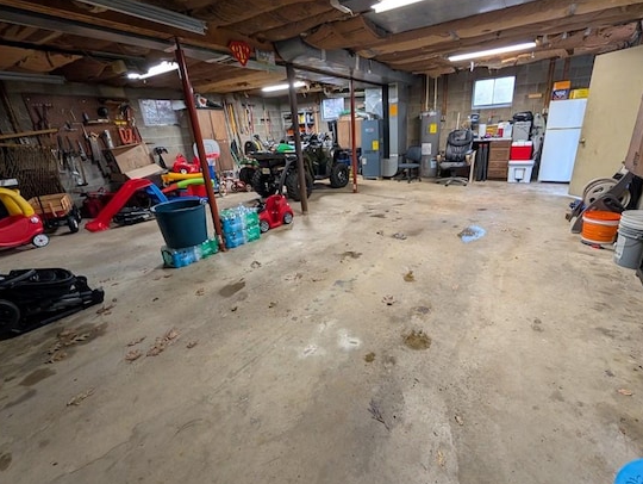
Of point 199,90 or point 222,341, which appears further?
point 199,90

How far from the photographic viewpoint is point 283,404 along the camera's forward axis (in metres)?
1.46

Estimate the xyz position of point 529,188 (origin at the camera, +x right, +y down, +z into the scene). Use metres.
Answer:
(4.07, -1.04, 5.21)

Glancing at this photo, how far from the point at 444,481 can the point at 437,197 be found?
464 centimetres

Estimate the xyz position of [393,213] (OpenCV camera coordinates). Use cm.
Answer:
(112, -43, 426)

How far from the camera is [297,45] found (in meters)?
3.46

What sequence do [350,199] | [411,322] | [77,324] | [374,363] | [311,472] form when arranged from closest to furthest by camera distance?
[311,472] < [374,363] < [411,322] < [77,324] < [350,199]

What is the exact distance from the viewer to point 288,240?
3.59 m

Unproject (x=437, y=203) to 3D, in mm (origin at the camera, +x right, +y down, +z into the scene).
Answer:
(1985, -658, 4661)

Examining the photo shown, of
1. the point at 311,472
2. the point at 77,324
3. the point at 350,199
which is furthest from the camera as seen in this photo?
the point at 350,199

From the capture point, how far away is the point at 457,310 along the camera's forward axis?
199 centimetres

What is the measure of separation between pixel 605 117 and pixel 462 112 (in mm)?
3468

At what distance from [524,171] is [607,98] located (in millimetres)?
2425

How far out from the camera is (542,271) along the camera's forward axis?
7.76 feet

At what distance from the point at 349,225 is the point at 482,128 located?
4759 millimetres

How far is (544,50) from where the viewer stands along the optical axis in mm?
4461

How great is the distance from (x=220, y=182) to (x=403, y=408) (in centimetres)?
639

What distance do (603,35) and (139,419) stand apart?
6605 millimetres

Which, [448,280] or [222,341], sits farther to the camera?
[448,280]

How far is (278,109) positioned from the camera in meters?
9.84

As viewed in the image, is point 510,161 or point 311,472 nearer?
point 311,472

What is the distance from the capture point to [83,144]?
224 inches

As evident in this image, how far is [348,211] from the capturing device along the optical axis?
4.59 metres
